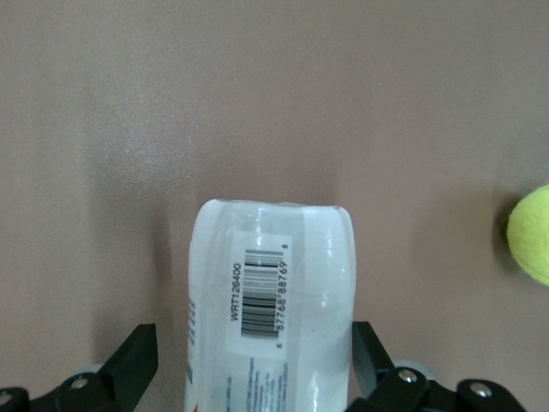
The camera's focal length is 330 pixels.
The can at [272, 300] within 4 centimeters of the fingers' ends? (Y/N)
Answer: N
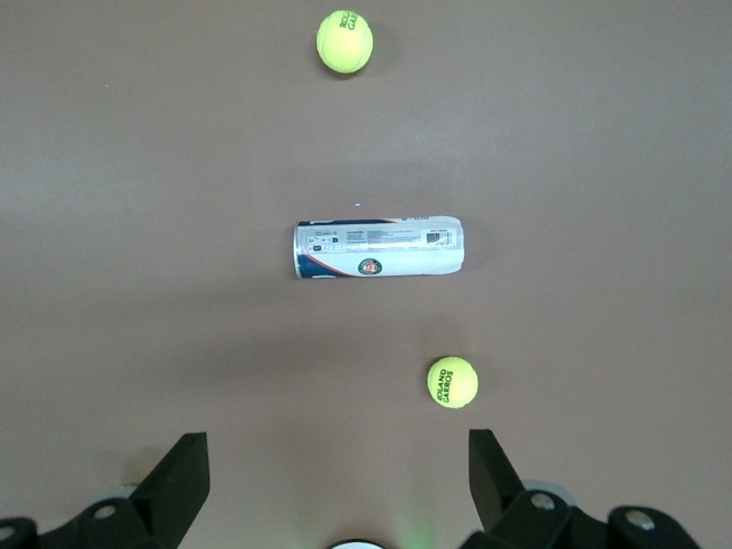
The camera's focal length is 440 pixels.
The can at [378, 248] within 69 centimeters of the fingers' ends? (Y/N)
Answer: Y
